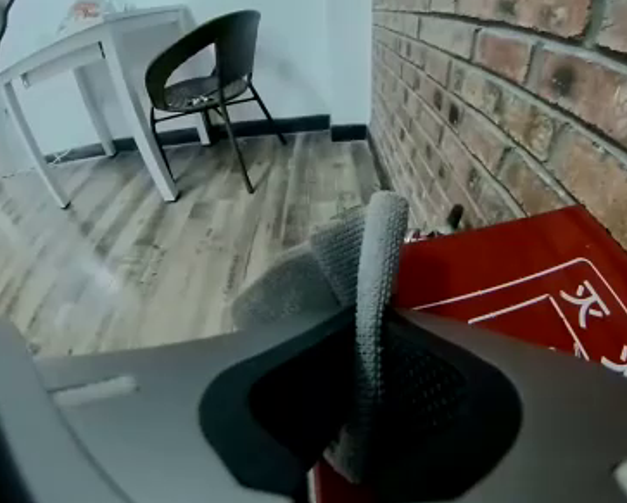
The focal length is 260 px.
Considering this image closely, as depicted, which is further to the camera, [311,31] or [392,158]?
[311,31]

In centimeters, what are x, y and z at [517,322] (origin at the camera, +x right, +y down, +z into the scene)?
(9.0, 3.8, 10.0)

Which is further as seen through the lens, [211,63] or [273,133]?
[273,133]

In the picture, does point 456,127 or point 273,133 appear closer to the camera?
point 456,127

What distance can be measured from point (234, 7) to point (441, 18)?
1.139m

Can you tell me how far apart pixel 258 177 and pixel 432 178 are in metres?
0.864

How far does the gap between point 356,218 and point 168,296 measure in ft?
2.811

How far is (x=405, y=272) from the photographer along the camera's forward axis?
133 mm

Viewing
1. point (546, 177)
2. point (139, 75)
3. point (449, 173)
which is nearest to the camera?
point (546, 177)

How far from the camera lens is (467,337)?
0.251 ft

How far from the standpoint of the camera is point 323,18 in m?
0.888

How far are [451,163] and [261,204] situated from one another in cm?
78.7

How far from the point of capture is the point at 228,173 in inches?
47.53

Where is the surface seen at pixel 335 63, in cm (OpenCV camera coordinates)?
(7.0, -83.8, 97.3)

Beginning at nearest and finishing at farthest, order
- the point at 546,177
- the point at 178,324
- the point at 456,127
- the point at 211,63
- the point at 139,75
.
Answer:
the point at 546,177 → the point at 456,127 → the point at 178,324 → the point at 139,75 → the point at 211,63

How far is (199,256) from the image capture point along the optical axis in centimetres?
89.6

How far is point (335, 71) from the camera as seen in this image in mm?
1005

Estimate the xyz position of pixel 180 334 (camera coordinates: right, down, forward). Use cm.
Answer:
(-36.8, 23.8, 73.1)

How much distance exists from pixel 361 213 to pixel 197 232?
973mm

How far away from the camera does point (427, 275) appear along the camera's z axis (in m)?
0.128

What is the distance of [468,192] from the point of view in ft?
1.088

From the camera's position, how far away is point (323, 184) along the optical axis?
3.490 ft

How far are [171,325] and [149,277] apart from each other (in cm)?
22.1
